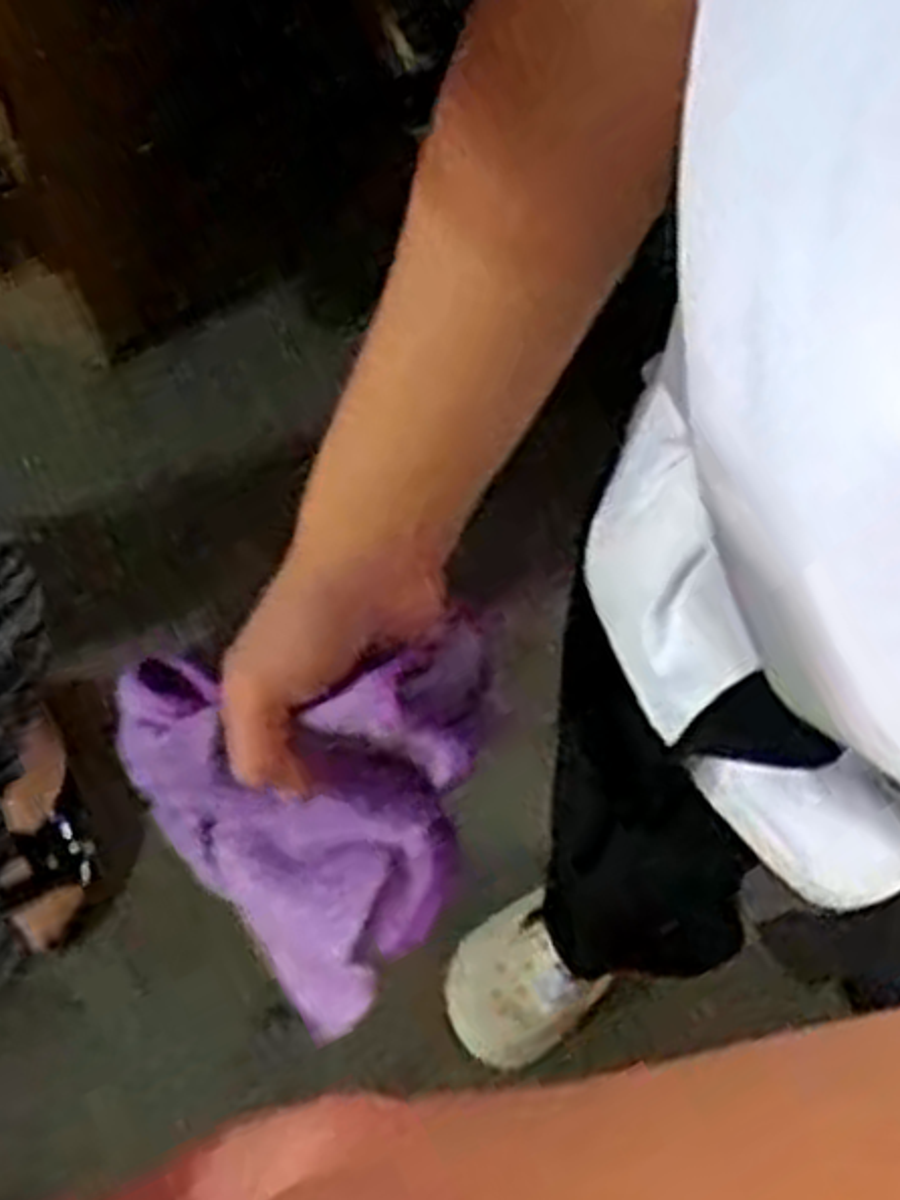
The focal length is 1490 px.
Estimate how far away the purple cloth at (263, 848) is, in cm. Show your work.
Opposite edges: (465, 611), (319, 1042)
Physical size: about 17.2 cm
Size in pixels = sqrt((465 - 319)^2 + (1042 - 611)^2) = 455 px
Distance = focal length * physical size / size in pixels = 1490 * 17.2 / 455 = 56.3 cm
